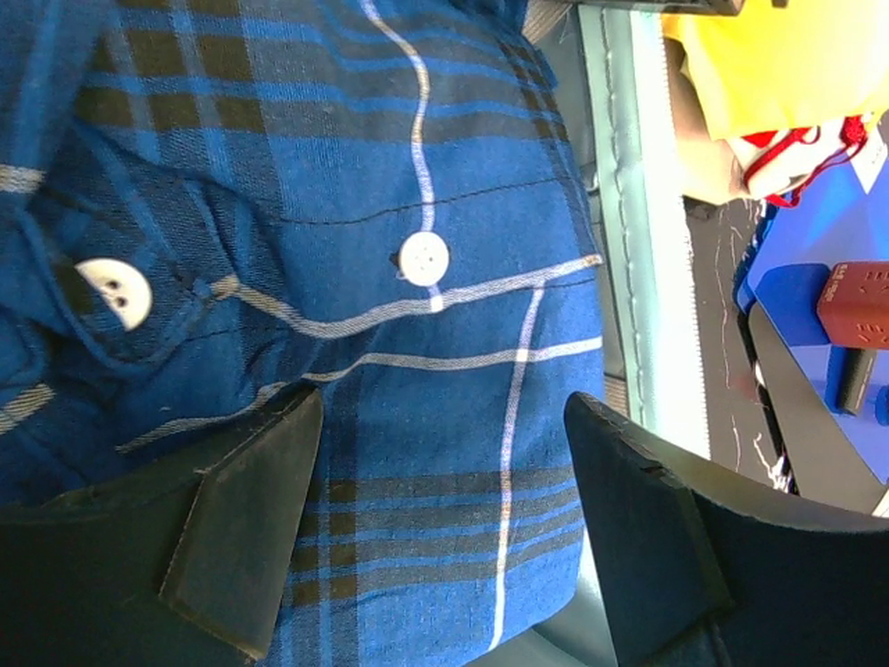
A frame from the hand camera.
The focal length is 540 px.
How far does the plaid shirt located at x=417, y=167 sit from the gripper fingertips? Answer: 2.6 in
